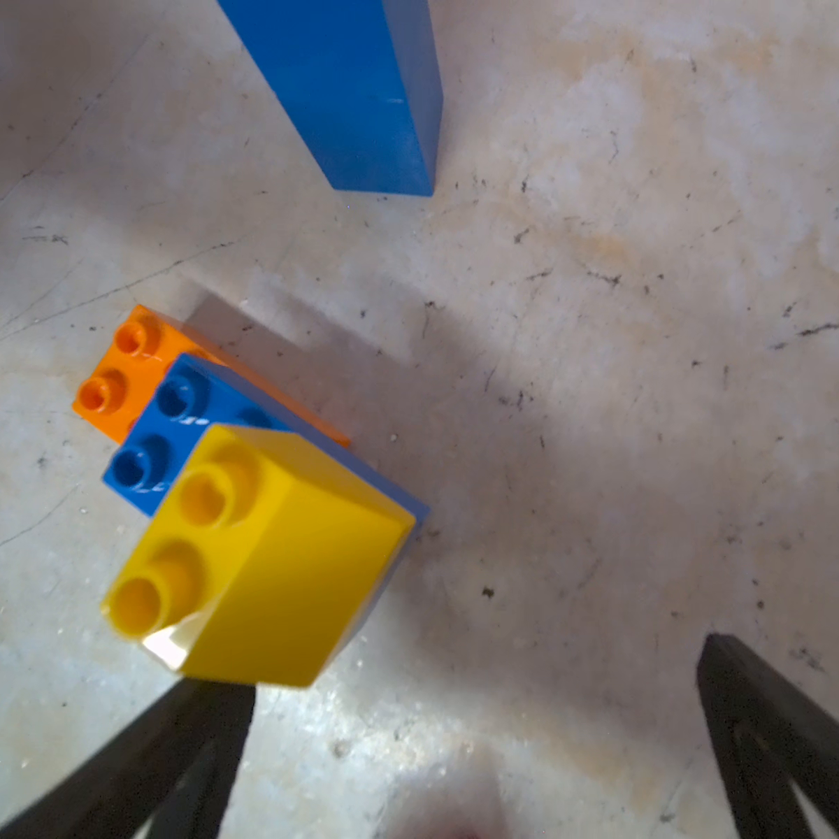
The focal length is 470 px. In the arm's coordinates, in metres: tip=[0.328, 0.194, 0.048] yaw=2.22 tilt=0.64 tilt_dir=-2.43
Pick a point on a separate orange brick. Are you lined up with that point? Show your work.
Separate orange brick: at (152, 339)
Where the gripper would land, going straight down: (480, 628)
Offset right in the picture ~ -0.088 m
Offset up in the picture ~ 0.073 m
Picture right, in the arm's axes = (cos(yaw), sin(yaw)) = (cos(2.22), sin(2.22)) = (-0.605, 0.797)
Picture up, in the arm's axes = (-sin(yaw), cos(yaw)) = (-0.797, -0.605)
Move = offset right * picture right + offset up * picture up = -0.088 * (-0.605, 0.797) + 0.073 * (-0.797, -0.605) = (-0.005, -0.114) m
Target = tip + move = (0.328, 0.194) + (-0.005, -0.114) = (0.323, 0.080) m
Length of the move = sqrt((-0.005)**2 + (-0.114)**2) = 0.114 m
Lined up (within 0.02 m)? 0.114 >= 0.02, so no
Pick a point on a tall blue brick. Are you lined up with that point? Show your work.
Tall blue brick: at (348, 62)
Where the gripper would land, going straight down: (480, 628)
Offset right in the picture ~ -0.029 m
Offset up in the picture ~ 0.122 m
Picture right, in the arm's axes = (cos(yaw), sin(yaw)) = (cos(2.22), sin(2.22)) = (-0.605, 0.797)
Picture up, in the arm's axes = (-sin(yaw), cos(yaw)) = (-0.797, -0.605)
Move = offset right * picture right + offset up * picture up = -0.029 * (-0.605, 0.797) + 0.122 * (-0.797, -0.605) = (-0.080, -0.097) m
Target = tip + move = (0.328, 0.194) + (-0.080, -0.097) = (0.248, 0.097) m
Length of the move = sqrt((-0.080)**2 + (-0.097)**2) = 0.126 m
Lined up (within 0.02 m)? 0.126 >= 0.02, so no
